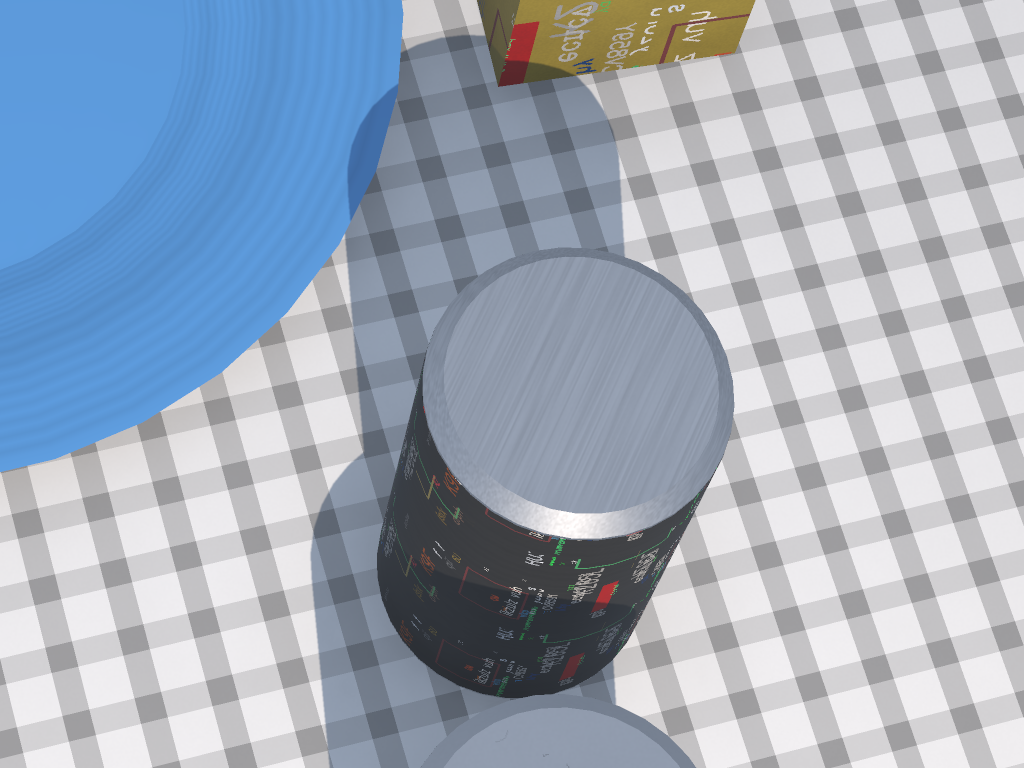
Operator: How far is the surface at (640, 561) from the can at (549, 468)?
Robot: roughly 3.8 centimetres
Operator: The can at (549, 468) closer than 30 centimetres to the lens? (yes/no)
Robot: no
Operator: Estimate the real-world distance between the surface at (171, 132) and the surface at (783, 613).
Robot: roughly 19.6 centimetres
Operator: How far from the camera would you say the surface at (61, 273) is?
Robot: roughly 77.7 centimetres
